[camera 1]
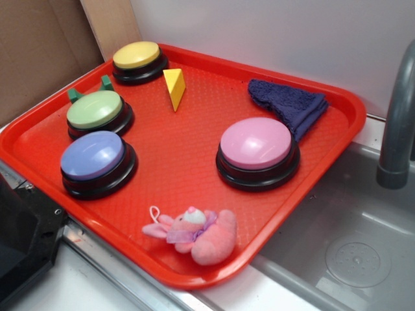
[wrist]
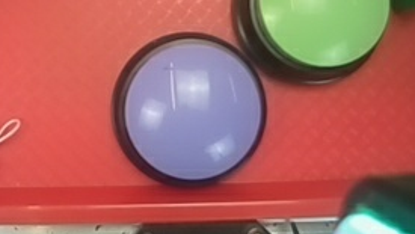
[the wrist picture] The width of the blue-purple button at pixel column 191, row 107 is 8.1 cm.
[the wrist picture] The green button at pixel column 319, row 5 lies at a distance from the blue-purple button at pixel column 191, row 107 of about 8.8 cm.
